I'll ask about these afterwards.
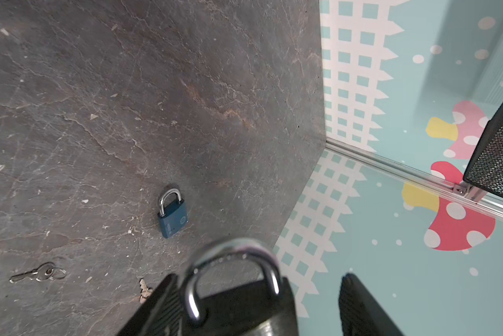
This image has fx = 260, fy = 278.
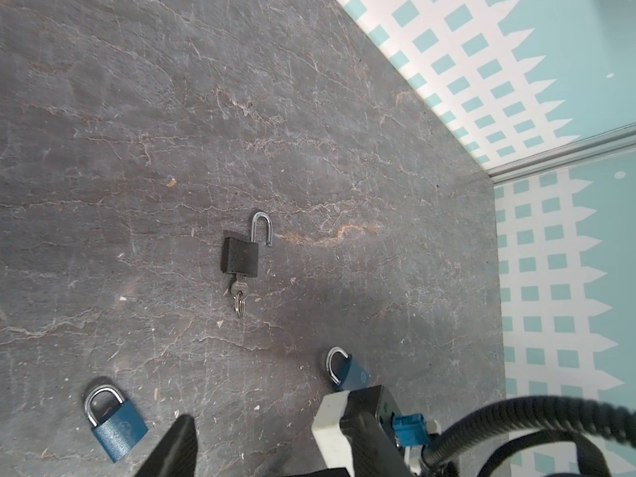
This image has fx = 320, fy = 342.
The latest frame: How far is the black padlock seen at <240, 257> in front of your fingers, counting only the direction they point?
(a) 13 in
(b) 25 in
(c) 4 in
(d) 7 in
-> (d)
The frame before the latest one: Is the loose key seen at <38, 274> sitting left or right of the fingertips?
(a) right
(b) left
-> (b)
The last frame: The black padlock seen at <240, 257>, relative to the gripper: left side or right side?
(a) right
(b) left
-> (b)
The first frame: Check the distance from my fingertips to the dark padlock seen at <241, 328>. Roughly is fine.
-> 1 in.
